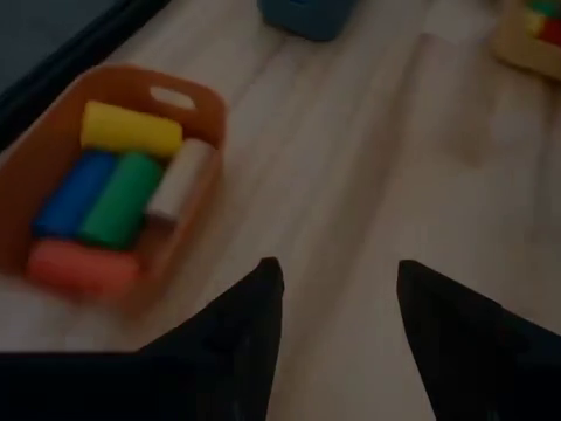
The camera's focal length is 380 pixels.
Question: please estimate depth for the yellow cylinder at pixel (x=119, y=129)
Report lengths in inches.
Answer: roughly 9.5 inches

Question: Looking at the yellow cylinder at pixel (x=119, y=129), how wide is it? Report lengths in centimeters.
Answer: roughly 2.6 centimeters

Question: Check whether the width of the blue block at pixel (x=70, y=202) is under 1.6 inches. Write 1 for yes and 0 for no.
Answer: 1

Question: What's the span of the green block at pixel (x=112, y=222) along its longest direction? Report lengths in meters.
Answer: roughly 0.061 meters

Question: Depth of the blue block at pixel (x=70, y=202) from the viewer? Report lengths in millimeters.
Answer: roughly 226 millimeters

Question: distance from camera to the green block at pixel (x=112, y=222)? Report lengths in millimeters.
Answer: roughly 222 millimeters

